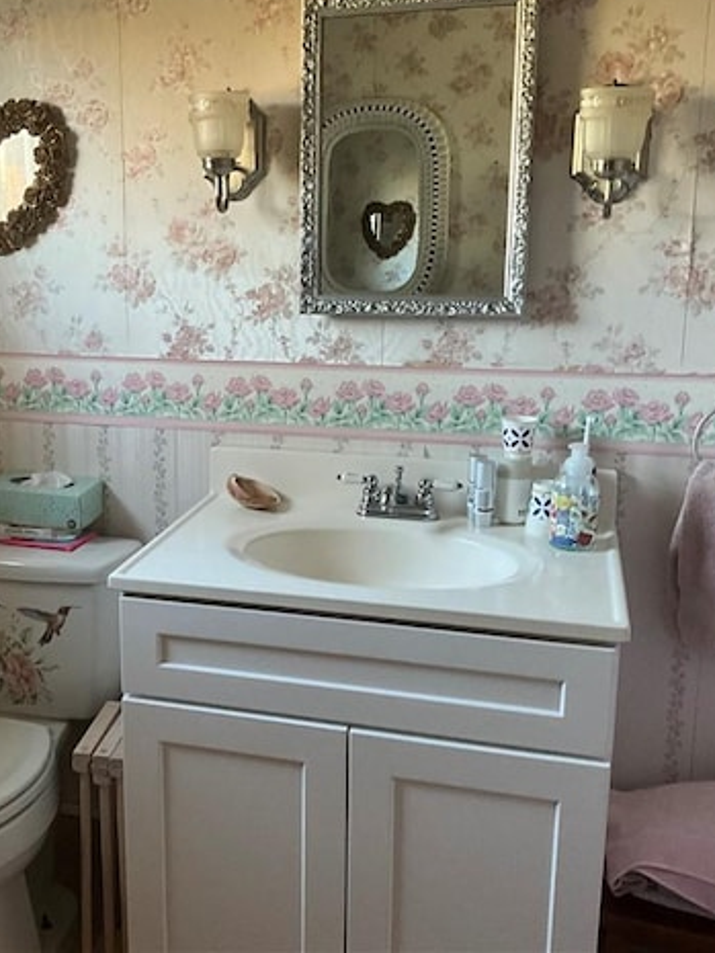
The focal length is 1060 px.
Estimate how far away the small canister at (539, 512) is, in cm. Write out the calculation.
Endpoints: (542, 480), (536, 538)
Actual size ≈ 9.3 cm
Apparent size = sqrt((542 - 536)^2 + (538 - 480)^2) = 58 px
Distance from the camera = focal length * actual size / apparent size = 1060 * 9.3 / 58 = 170.0 cm
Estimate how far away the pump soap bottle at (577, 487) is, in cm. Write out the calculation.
Endpoints: (574, 442), (574, 549)
Actual size ≈ 16.7 cm
Apparent size = 549 - 442 = 107 px
Distance from the camera = focal length * actual size / apparent size = 1060 * 16.7 / 107 = 165.4 cm
